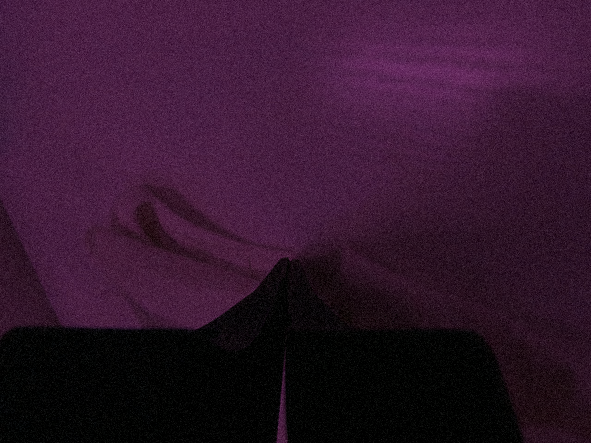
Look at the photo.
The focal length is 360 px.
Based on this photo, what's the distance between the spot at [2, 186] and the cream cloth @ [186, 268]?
464 mm

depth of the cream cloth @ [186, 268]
195 mm

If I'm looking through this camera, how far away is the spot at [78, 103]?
229 mm

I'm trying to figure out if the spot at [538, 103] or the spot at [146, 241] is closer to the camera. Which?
The spot at [538, 103]

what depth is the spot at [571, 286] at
90 mm

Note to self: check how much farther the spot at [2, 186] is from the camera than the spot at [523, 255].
397 mm

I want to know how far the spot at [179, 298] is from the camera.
200 mm

